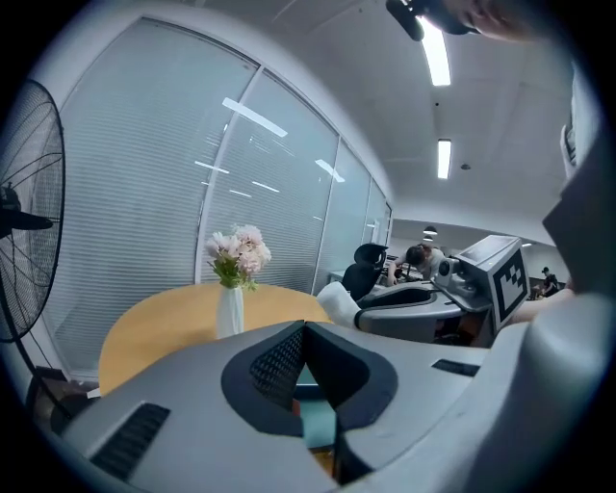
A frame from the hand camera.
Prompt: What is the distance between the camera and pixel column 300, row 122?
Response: ~1.124 metres

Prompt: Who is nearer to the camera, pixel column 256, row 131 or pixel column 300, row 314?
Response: pixel column 300, row 314

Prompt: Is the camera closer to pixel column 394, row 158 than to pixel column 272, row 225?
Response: no

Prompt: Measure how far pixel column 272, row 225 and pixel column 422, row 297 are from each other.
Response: ~1.078 metres

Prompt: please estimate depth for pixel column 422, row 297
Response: ~0.152 metres

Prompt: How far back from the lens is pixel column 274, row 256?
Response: ~1.181 metres

